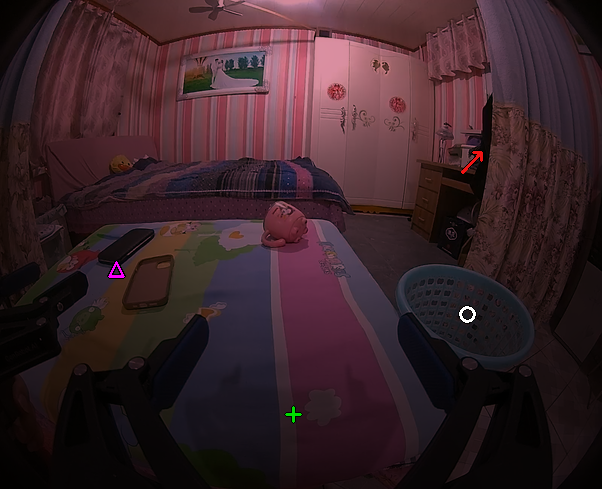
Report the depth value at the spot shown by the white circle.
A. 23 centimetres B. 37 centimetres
B
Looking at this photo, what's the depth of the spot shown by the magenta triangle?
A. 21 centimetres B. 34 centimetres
B
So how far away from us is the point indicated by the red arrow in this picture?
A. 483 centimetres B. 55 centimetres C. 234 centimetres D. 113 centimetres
D
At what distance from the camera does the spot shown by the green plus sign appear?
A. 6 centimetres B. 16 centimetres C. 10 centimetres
B
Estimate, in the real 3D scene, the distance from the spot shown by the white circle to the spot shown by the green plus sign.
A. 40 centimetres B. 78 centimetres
A
